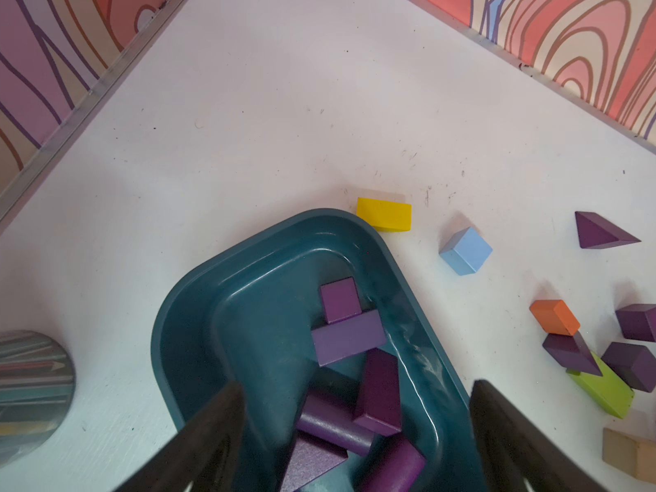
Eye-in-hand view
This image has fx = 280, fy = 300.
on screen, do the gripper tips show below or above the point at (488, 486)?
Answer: Above
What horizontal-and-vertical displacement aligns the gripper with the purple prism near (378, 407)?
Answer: Right 16 mm; down 106 mm
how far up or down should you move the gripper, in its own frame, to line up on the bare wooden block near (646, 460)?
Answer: Down 189 mm
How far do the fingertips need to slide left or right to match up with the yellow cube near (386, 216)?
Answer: Right 29 mm
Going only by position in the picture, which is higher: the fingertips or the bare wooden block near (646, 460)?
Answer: The fingertips
